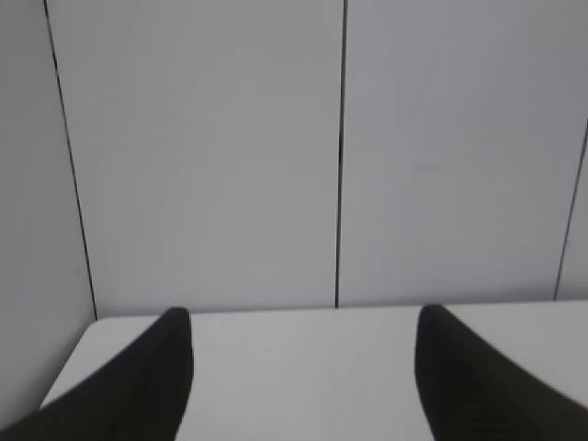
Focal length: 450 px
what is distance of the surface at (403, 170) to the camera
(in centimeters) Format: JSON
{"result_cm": 62.3}

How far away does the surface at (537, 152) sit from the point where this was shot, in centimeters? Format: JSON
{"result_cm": 62.1}

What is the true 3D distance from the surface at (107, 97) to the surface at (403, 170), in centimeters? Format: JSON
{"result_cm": 40.2}

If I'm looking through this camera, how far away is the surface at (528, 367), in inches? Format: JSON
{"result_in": 22.2}

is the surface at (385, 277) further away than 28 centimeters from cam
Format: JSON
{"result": true}

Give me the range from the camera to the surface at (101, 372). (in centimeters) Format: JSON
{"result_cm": 8.6}

